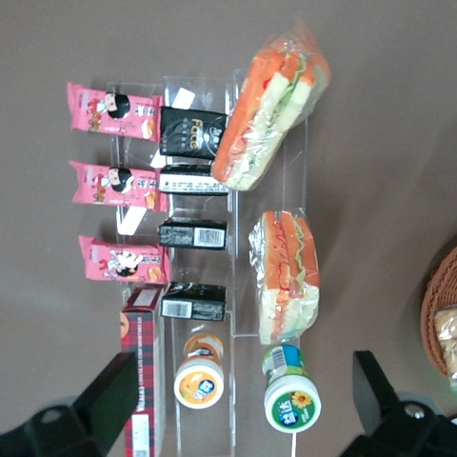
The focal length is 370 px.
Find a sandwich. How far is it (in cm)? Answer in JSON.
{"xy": [288, 274], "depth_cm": 31.7}
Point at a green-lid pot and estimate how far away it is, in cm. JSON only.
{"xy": [292, 399], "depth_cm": 35.3}
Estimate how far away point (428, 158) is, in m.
0.549
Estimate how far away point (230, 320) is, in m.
0.546
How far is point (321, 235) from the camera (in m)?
0.562
